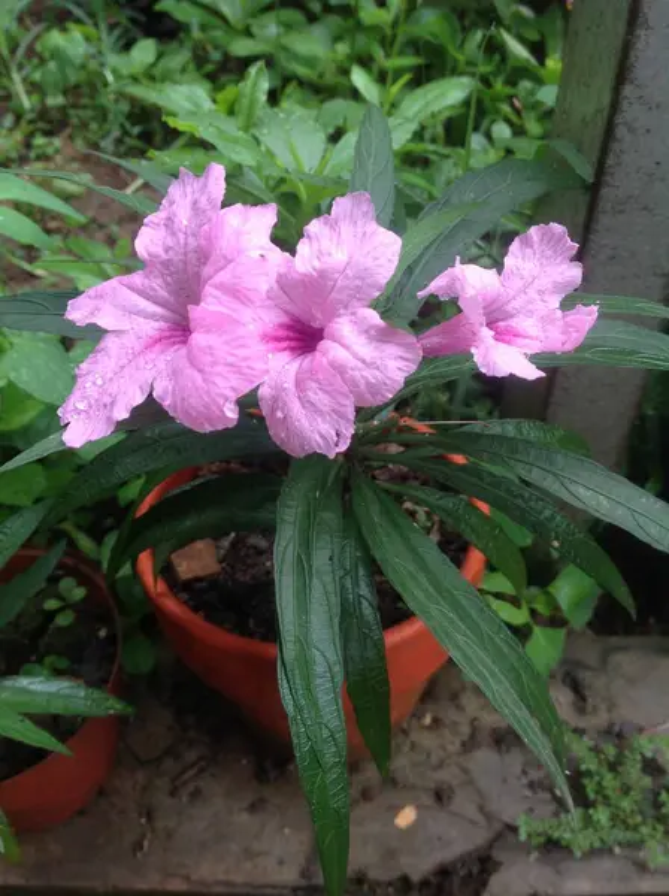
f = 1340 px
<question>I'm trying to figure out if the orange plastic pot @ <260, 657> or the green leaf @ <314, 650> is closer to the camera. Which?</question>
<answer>the green leaf</answer>
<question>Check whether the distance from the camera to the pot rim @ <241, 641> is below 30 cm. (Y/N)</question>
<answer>N</answer>
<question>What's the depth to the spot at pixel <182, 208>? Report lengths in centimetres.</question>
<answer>53.8 cm</answer>
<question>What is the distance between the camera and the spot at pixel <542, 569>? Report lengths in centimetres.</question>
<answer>90.2 cm</answer>
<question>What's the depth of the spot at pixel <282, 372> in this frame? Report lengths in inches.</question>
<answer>20.2 in</answer>
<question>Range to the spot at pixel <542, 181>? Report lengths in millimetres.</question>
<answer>687 mm</answer>
